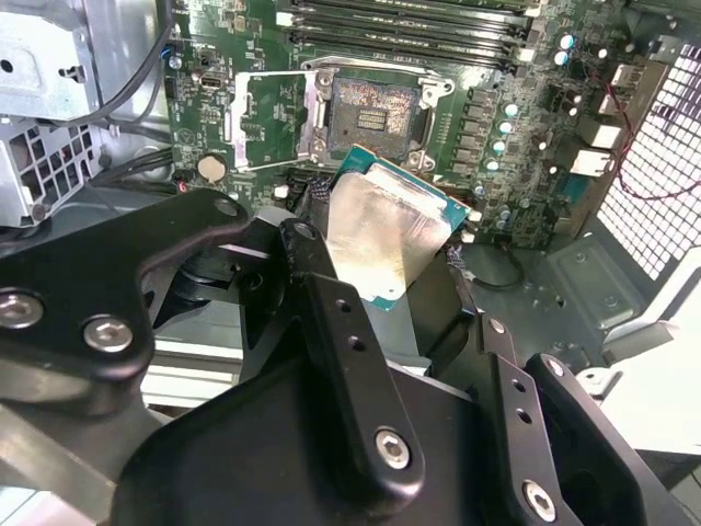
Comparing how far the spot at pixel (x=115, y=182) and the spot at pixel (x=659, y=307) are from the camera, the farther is the spot at pixel (x=115, y=182).
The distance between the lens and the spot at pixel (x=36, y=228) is 29.4 centimeters.
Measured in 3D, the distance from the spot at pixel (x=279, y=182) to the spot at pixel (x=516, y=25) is 18.4 centimeters.
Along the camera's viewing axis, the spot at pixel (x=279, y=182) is 31.8 centimeters out.
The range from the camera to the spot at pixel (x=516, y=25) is 26.4 centimeters.
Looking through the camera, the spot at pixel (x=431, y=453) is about 7.1 centimeters away.
